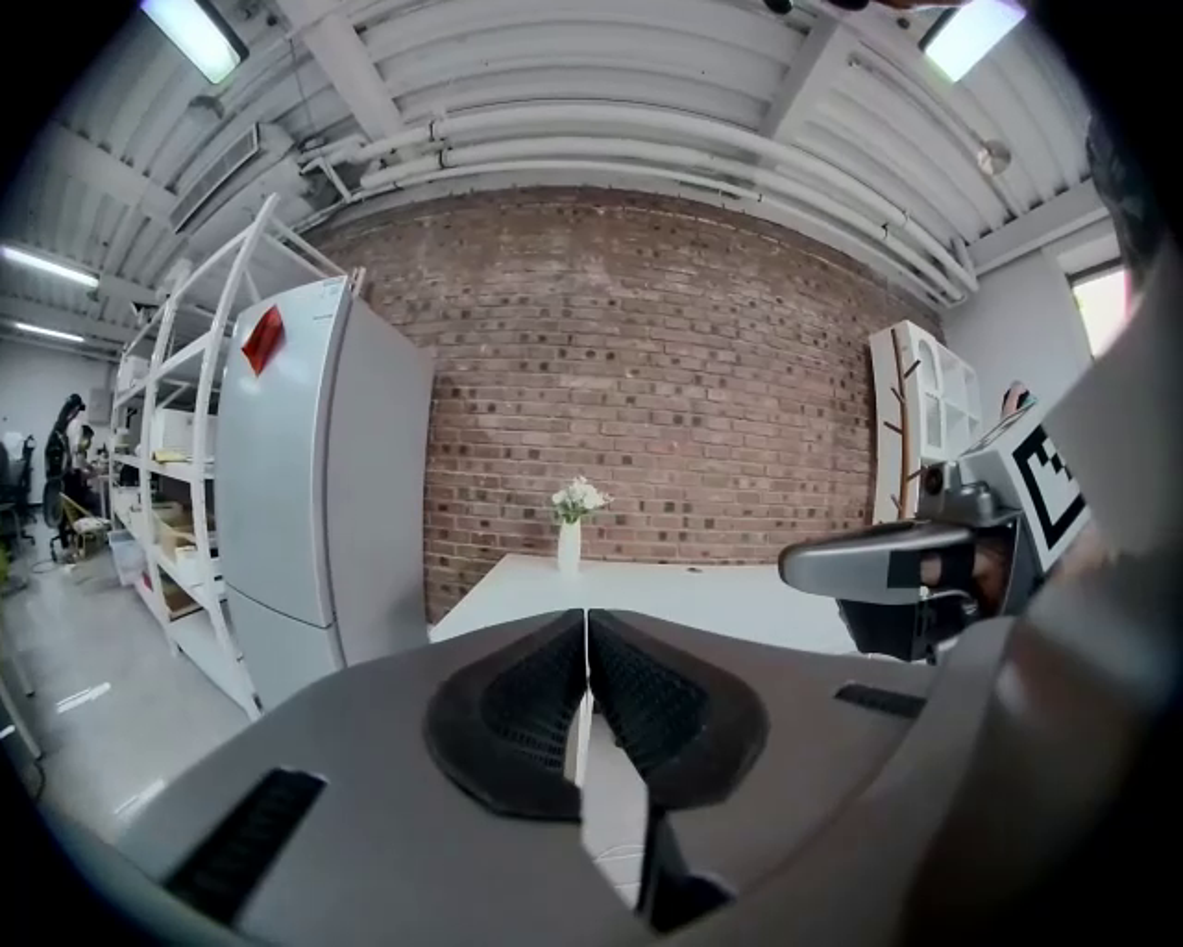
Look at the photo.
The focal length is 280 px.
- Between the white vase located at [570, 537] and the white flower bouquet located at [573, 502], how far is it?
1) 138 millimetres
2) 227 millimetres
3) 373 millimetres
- 1
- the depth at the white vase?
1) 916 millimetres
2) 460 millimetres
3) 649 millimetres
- 1
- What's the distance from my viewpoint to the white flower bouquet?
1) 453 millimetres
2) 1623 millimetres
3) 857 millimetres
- 3
